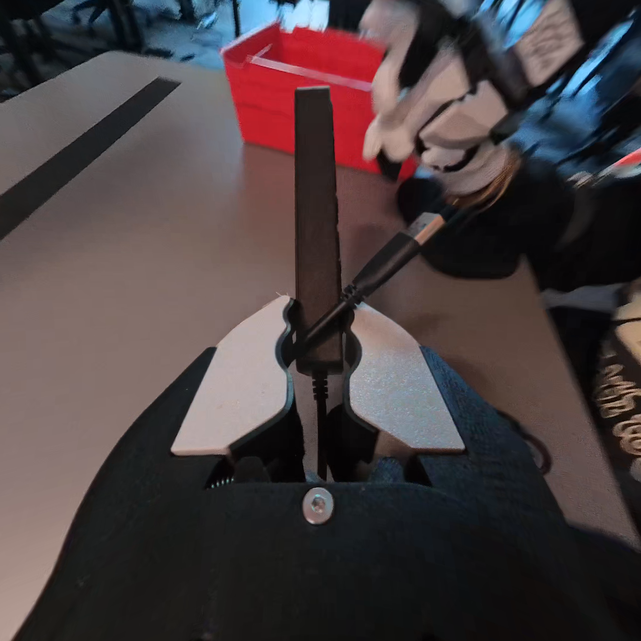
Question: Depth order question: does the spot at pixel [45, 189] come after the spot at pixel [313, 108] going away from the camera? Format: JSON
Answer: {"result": true}

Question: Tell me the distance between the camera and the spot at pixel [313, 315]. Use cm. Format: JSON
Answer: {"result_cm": 13}

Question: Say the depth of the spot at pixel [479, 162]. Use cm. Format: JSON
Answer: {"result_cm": 24}

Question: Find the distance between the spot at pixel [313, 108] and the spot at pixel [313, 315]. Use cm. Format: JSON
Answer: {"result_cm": 13}

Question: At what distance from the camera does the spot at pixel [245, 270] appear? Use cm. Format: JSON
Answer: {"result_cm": 28}

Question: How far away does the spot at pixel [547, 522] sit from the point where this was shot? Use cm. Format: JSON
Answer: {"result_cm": 5}

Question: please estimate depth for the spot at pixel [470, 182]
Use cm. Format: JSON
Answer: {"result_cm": 28}

